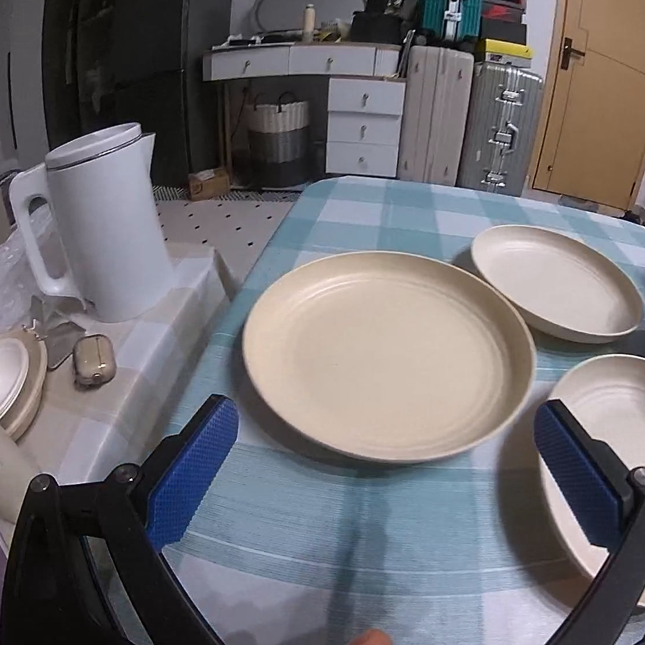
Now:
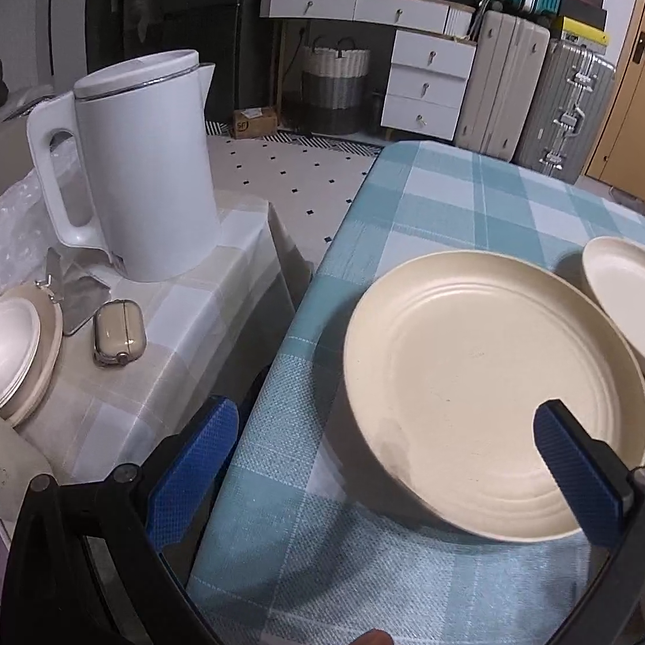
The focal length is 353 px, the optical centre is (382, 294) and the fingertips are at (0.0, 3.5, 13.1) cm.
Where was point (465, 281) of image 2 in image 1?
[354, 277]
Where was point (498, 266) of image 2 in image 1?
[384, 261]
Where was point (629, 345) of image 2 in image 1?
[516, 307]
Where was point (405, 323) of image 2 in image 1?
[300, 316]
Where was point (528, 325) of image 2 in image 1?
[417, 305]
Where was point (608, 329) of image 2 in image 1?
[493, 297]
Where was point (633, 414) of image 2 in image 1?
[519, 362]
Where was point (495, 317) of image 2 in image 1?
[385, 302]
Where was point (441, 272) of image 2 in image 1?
[332, 272]
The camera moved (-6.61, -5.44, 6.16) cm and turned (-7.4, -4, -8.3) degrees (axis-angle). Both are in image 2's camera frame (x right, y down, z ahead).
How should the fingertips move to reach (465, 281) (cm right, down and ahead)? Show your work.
In image 1: (354, 277)
Lens distortion: small
With the camera's turn undone = (354, 277) rotated by (7.4, 4, 8.3) degrees = (385, 229)
Parallax in x = 385 - 465 = -80 px
Pixels from centre = 385 - 382 = 3 px
Depth = (focal length * move right - pixels from centre * move ahead) / parallax = (353 * (-6.61) - 3 * 6.16) / (-80) = (-2333.33 - 18.48) / (-80) = -2351.81 / (-80) = 29.4 cm
Right of the camera = (x - centre x) * depth / focal length = (465 - 382) * 29.4 / 353 = 6.9 cm
Down from the camera = (y - centre y) * depth / focal length = (281 - 294) * 29.4 / 353 = -1.1 cm
Offset = (right, down, depth) - fingertips = (6.9, -1.1, 29.4) - (0.0, 3.5, 13.1) = (6.9, -4.6, 16.3) cm
If I closed now, would that point be between the fingertips? no
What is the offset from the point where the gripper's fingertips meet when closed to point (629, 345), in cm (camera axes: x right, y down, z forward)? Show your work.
In image 1: (516, 307)
Lens distortion: too large to triangulate
Depth ≈ 25.5 cm
Right of the camera ≈ 22.0 cm
Down from the camera ≈ 4.6 cm
Offset = (right, down, depth) - fingertips = (22.0, 4.6, 25.5) - (0.0, 3.5, 13.1) = (22.0, 1.1, 12.4) cm
If I closed now, would that point be between the fingertips? no
